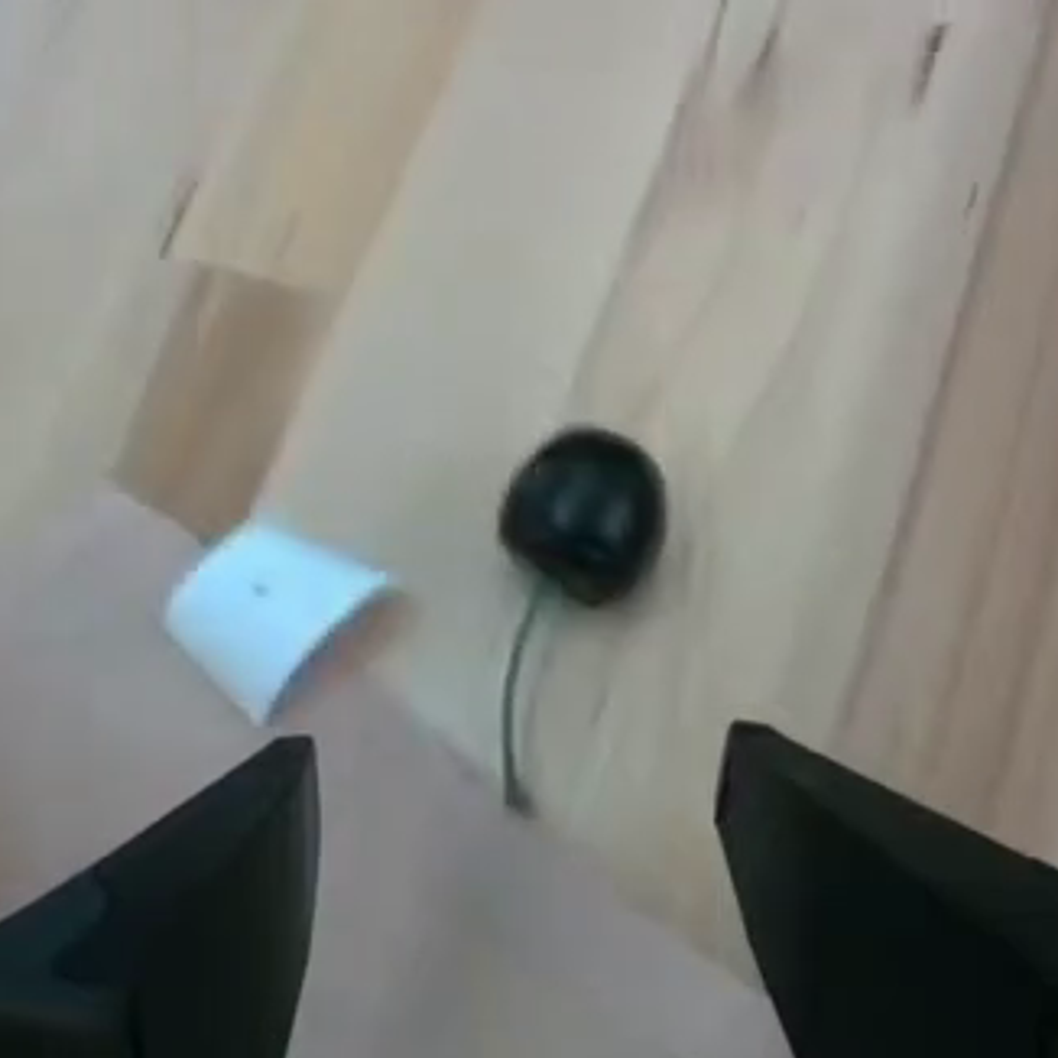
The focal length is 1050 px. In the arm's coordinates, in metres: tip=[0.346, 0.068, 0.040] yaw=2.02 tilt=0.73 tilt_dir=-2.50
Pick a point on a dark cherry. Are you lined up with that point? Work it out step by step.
Dark cherry: pixel (585, 511)
Spot straight below the gripper: (541, 838)
Offset right in the picture ≈ 0.009 m
Offset up in the picture ≈ 0.044 m
Picture right, in the arm's axes = (cos(yaw), sin(yaw)) = (cos(2.02), sin(2.02)) = (-0.434, 0.901)
Picture up, in the arm's axes = (-sin(yaw), cos(yaw)) = (-0.901, -0.434)
Move = offset right × picture right + offset up × picture up = 0.009 × (-0.434, 0.901) + 0.044 × (-0.901, -0.434) = (-0.044, -0.011) m
New position = tip + move = (0.346, 0.068) + (-0.044, -0.011) = (0.302, 0.057) m
Distance to move = √((-0.044)² + (-0.011)²) = 0.045 m
Lined up (within 0.02 m)? 0.045 ≥ 0.02, so no
